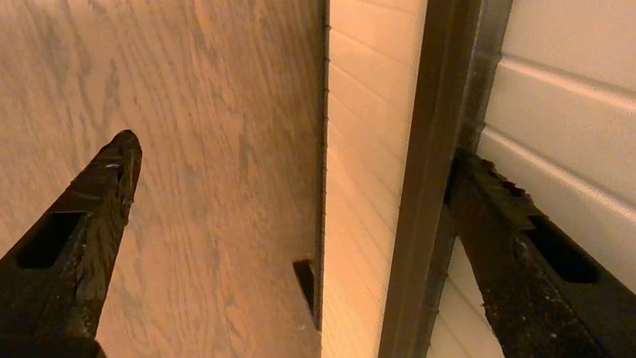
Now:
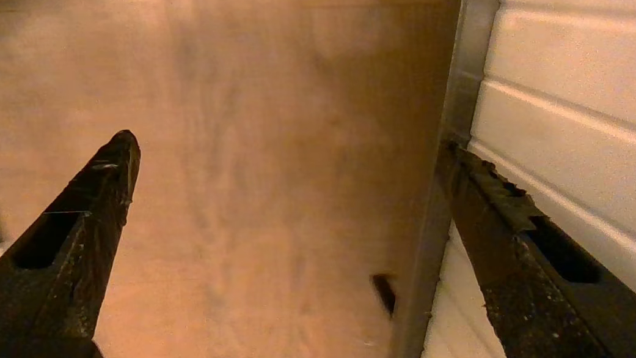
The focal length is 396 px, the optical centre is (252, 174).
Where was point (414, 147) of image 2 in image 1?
[318, 130]
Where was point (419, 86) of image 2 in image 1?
[314, 66]
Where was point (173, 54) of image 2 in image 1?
[37, 45]
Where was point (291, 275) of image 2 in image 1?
[209, 268]
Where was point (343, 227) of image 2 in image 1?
[256, 216]
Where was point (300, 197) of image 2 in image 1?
[206, 190]
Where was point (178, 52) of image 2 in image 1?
[42, 42]
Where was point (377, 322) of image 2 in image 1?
[305, 306]
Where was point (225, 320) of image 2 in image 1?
[147, 320]
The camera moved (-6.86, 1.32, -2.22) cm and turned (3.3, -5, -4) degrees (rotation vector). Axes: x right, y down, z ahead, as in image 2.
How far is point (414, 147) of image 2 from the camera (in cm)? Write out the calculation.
Same point in image 1: (318, 130)
Lens distortion: small
Corrected for the turn = (318, 130) rotated by (-3.3, 5, 4) degrees = (356, 158)
Shift in x = 356 − 414 = -58 px
Pixels from centre = 356 − 252 = 104 px
Depth = (focal length × move right − pixels from centre × move ahead) ÷ shift = (396 × (-6.86) − 104 × (-2.22)) ÷ (-58) = (-2716.56 − (-230.88)) ÷ (-58) = -2485.68 ÷ (-58) = 42.9 cm
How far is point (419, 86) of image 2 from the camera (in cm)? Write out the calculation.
Same point in image 1: (314, 66)
Lens distortion: small
Corrected for the turn = (314, 66) rotated by (-3.3, 5, 4) degrees = (356, 94)
Shift in x = 356 − 419 = -63 px
Pixels from centre = 356 − 252 = 104 px
Depth = (focal length × move right − pixels from centre × move ahead) ÷ shift = (396 × (-6.86) − 104 × (-2.22)) ÷ (-63) = (-2716.56 − (-230.88)) ÷ (-63) = -2485.68 ÷ (-63) = 39.5 cm
